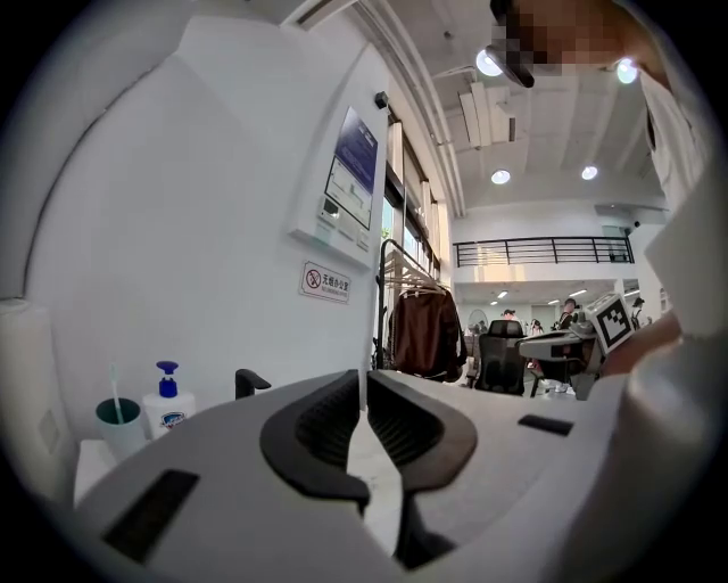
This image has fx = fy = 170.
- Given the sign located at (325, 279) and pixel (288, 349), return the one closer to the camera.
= pixel (288, 349)
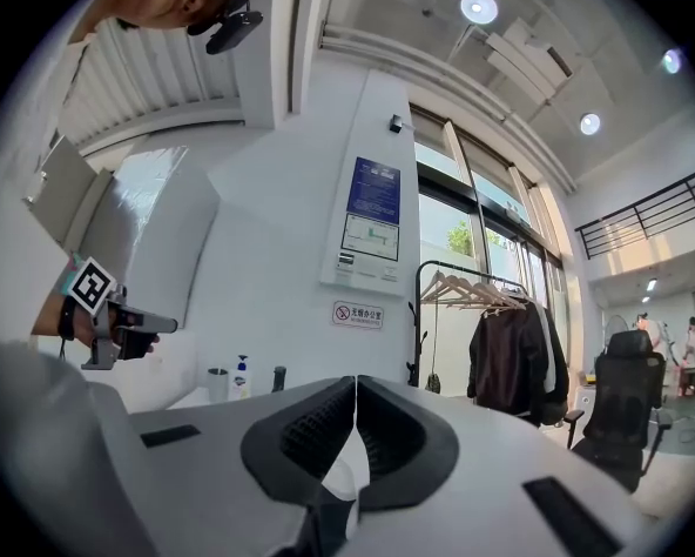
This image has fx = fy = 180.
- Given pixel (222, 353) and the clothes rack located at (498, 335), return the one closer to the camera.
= pixel (222, 353)
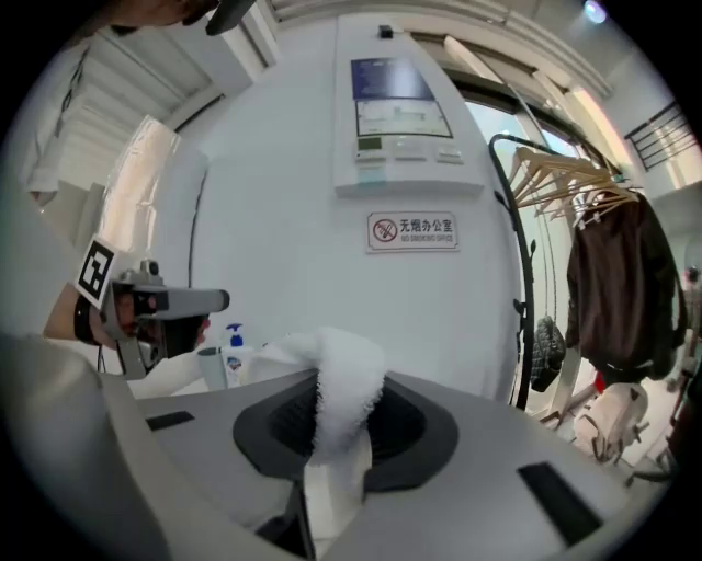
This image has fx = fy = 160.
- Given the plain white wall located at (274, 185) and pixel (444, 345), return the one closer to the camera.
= pixel (444, 345)
